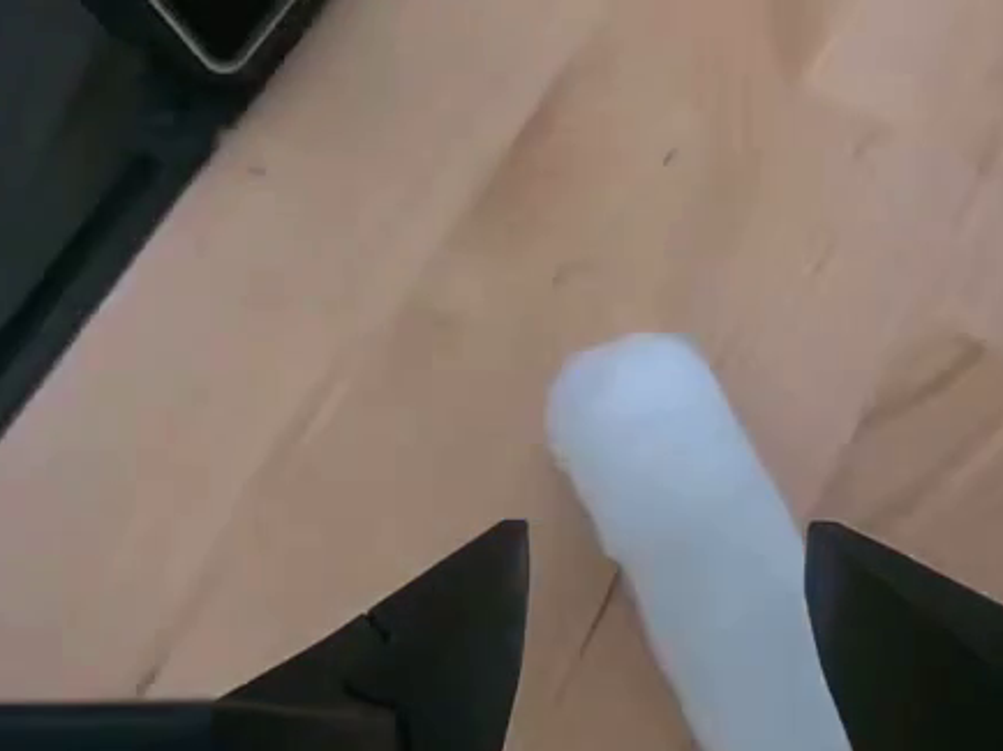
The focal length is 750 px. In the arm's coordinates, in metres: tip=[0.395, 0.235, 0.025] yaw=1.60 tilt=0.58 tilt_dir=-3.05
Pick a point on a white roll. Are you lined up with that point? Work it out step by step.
White roll: at (699, 555)
Going straight down, the gripper lands at: (673, 554)
Gap right in the picture ≈ 0.004 m
Gap up in the picture ≈ 0.000 m
Picture right, in the arm's axes = (cos(yaw), sin(yaw)) = (cos(1.60), sin(1.60)) = (-0.029, 1.000)
Picture up, in the arm's axes = (-sin(yaw), cos(yaw)) = (-1.000, -0.029)
Move = gap right × picture right + gap up × picture up = 0.004 × (-0.029, 1.000) + 0.000 × (-1.000, -0.029) = (0.000, 0.004) m
Target = tip + move = (0.395, 0.235) + (0.000, 0.004) = (0.395, 0.239) m
Length of the move = √(0.000² + 0.004²) = 0.004 m
Lined up (within 0.02 m)? 0.004 < 0.02, so yes
